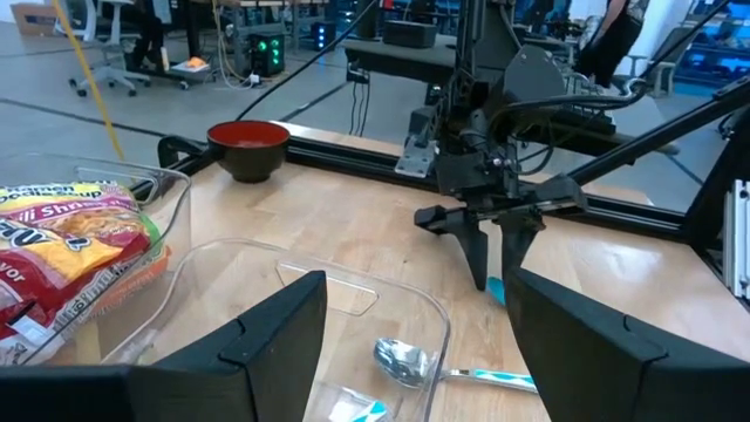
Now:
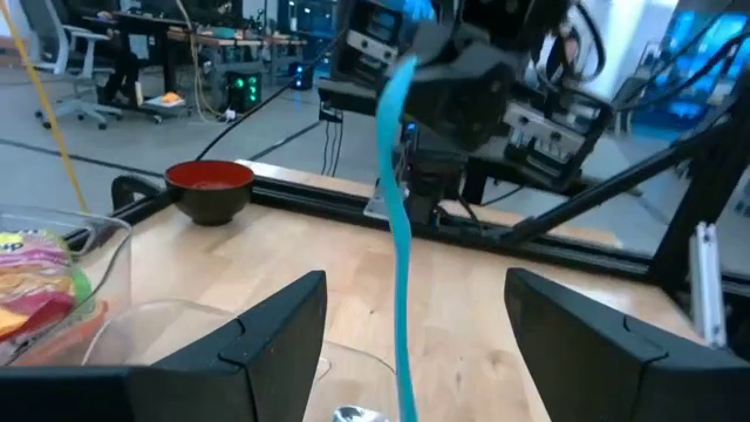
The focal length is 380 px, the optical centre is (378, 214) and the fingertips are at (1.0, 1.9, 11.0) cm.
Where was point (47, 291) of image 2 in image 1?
[128, 231]
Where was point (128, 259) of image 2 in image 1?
[188, 208]
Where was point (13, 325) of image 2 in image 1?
[110, 255]
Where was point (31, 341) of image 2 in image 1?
[123, 270]
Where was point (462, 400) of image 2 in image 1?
[490, 339]
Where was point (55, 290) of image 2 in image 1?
[134, 230]
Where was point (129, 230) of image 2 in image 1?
[188, 181]
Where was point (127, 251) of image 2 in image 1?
[187, 200]
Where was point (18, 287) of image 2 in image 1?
[104, 227]
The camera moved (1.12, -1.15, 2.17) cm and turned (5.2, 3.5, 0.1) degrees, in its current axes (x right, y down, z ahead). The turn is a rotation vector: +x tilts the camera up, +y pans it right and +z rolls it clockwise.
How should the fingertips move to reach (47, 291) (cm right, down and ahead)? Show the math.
In image 1: (128, 231)
Lens distortion: small
With the camera's turn undone = (128, 231) rotated by (-5.2, -3.5, -0.1) degrees = (91, 268)
Disparity in x = 91 - 47 = 44 px
Pixels from centre = 91 - 378 = -287 px
Depth = (focal length * move right - pixels from centre * move ahead) / disparity = (380 * 1.12 - (-287) * 2.17) / 44 = (425.6 - (-622.79)) / 44 = 1048.39 / 44 = 23.8 cm
Right of the camera ~ -21.0 cm
Down from the camera ~ 4.9 cm
Offset = (right, down, depth) - fingertips = (-21.0, 4.9, 23.8) - (1.0, 1.9, 11.0) = (-22.0, 3.0, 12.8) cm
Between the fingers? no
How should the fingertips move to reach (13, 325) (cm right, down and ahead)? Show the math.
In image 1: (110, 255)
Lens distortion: small
With the camera's turn undone = (110, 255) rotated by (-5.2, -3.5, -0.1) degrees = (69, 294)
Disparity in x = 69 - 13 = 56 px
Pixels from centre = 69 - 378 = -309 px
Depth = (focal length * move right - pixels from centre * move ahead) / disparity = (380 * 1.12 - (-309) * 2.17) / 56 = (425.6 - (-670.53)) / 56 = 1096.13 / 56 = 19.6 cm
Right of the camera ~ -19.0 cm
Down from the camera ~ 5.8 cm
Offset = (right, down, depth) - fingertips = (-19.0, 5.8, 19.6) - (1.0, 1.9, 11.0) = (-20.0, 3.9, 8.6) cm
Between the fingers? no
